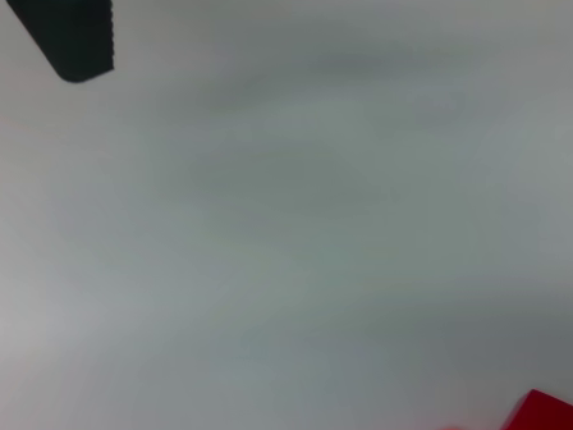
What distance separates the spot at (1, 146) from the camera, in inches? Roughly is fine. I'd say 13 inches.
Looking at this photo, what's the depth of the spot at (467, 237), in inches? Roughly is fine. Looks like 11 inches.
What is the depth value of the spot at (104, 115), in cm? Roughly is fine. I'd say 34 centimetres.
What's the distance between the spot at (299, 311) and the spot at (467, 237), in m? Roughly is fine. It's about 0.07 metres.
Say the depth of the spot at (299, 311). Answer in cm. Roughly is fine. Close to 26 centimetres.
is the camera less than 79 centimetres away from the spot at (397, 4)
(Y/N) Y.
